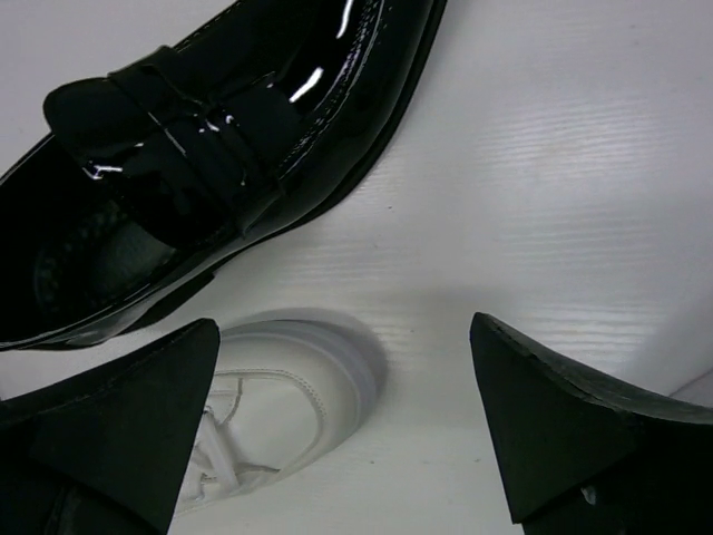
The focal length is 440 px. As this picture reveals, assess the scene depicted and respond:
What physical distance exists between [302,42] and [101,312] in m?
0.151

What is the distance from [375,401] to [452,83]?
0.605 ft

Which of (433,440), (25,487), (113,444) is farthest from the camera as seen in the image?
(433,440)

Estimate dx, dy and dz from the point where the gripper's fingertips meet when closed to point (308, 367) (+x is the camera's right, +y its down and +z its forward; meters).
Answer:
(-0.017, 0.023, 0.045)

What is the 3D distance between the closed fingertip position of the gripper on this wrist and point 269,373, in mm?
69

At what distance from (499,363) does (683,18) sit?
0.202 metres

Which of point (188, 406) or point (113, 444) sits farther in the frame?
point (188, 406)

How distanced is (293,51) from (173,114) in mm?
59

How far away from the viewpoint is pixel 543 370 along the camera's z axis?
9.4 cm

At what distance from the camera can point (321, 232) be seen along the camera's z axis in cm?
25.7

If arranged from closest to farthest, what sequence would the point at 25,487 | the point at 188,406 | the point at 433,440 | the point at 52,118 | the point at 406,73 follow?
the point at 25,487 < the point at 188,406 < the point at 52,118 < the point at 406,73 < the point at 433,440

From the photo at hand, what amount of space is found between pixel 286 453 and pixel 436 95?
0.195 meters

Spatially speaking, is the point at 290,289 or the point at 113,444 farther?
the point at 290,289

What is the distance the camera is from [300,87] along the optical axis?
0.636ft

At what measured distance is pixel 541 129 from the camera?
8.83 inches

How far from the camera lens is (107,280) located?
7.90 inches

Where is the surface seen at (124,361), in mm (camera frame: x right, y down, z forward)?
(-55, 21, 103)

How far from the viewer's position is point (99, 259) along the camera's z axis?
0.201m

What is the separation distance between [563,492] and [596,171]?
18.5 centimetres

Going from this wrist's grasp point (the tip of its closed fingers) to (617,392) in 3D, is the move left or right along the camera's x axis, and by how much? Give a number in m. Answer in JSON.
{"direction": "right", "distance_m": 0.054}

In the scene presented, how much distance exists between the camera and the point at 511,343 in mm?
113

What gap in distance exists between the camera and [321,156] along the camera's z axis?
0.206m

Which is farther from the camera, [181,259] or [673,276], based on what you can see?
[673,276]

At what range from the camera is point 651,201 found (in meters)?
0.218

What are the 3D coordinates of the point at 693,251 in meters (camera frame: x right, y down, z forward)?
(0.167, -0.010, 0.218)

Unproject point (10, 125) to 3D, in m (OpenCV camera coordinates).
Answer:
(-0.233, -0.097, 0.291)

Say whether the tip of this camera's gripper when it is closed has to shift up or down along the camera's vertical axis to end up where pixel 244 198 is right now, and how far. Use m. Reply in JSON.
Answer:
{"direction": "up", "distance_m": 0.051}
